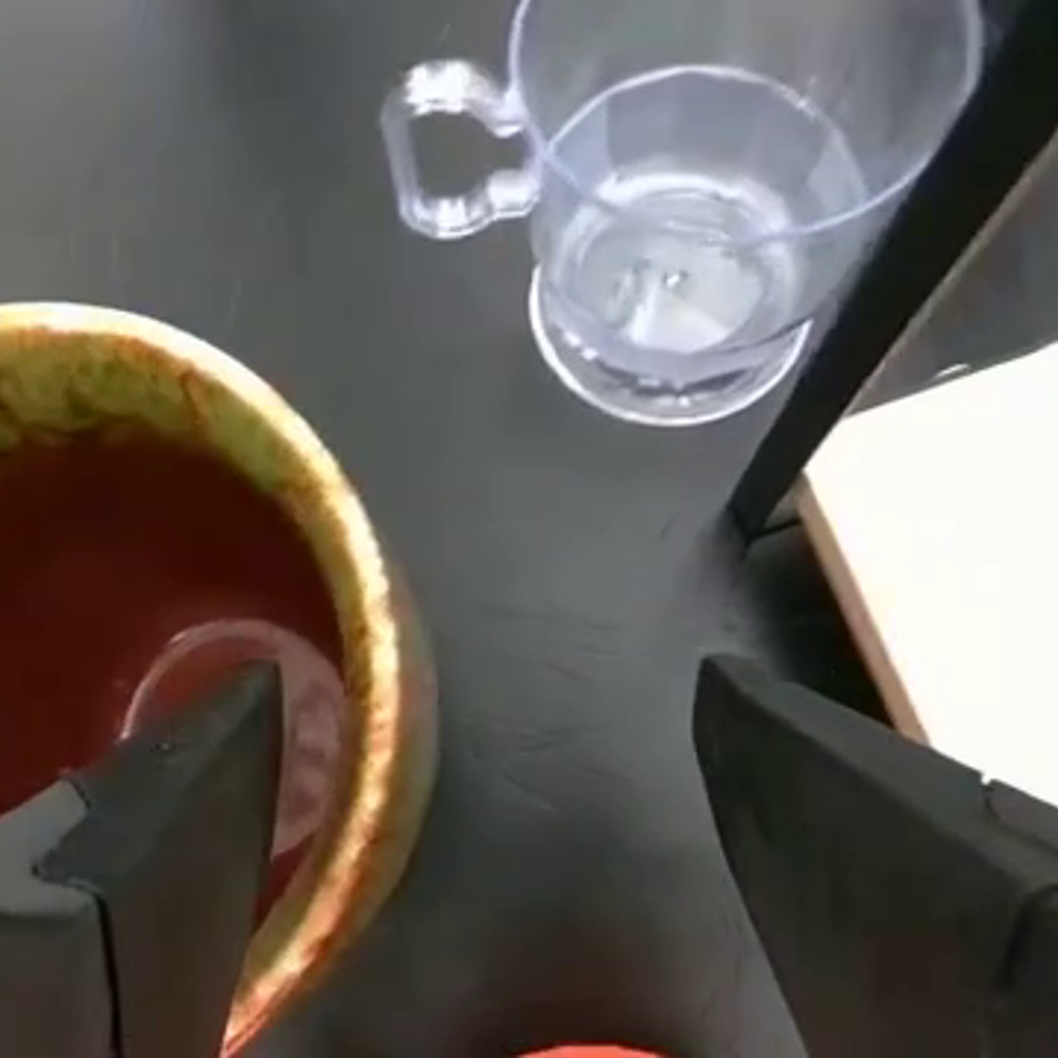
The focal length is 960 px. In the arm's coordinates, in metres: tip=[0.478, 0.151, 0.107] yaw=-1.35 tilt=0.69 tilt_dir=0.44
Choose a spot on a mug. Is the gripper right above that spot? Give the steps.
Mug: at (27, 504)
Where the gripper would land: (532, 764)
Offset right in the image ≈ -0.076 m
Offset up in the image ≈ 0.036 m
Image right, in the arm's axes = (cos(yaw), sin(yaw)) = (cos(-1.35), sin(-1.35)) = (0.219, -0.976)
Image up, in the arm's axes = (-sin(yaw), cos(yaw)) = (0.976, 0.219)
Move = offset right * image right + offset up * image up = -0.076 * (0.219, -0.976) + 0.036 * (0.976, 0.219) = (0.018, 0.082) m
New position = tip + move = (0.478, 0.151) + (0.018, 0.082) = (0.496, 0.233) m
Distance to move = sqrt(0.018^2 + 0.082^2) = 0.084 m
Lined up (within 0.02 m)? 0.084 >= 0.02, so no
